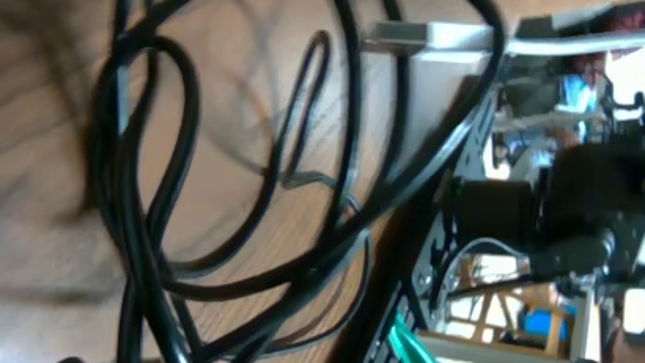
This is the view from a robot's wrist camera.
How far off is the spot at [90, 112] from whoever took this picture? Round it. roughly 7 in
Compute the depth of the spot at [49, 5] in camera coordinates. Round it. roughly 7 in
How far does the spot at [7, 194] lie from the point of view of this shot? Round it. roughly 6 in
